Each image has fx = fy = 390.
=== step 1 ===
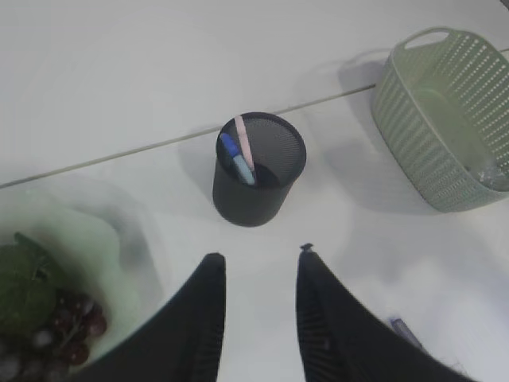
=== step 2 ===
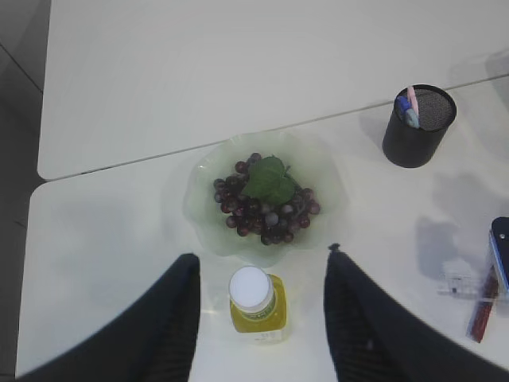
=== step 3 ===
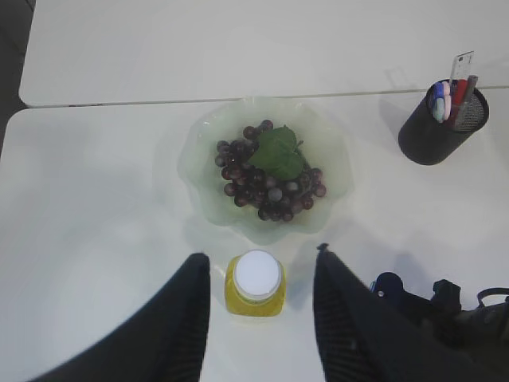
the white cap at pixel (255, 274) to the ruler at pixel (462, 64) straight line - 39.5 centimetres.
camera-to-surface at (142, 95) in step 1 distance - 48.1 centimetres.
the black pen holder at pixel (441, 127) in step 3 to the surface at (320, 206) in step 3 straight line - 18.7 centimetres.
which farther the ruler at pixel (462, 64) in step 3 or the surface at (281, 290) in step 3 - The ruler at pixel (462, 64) in step 3.
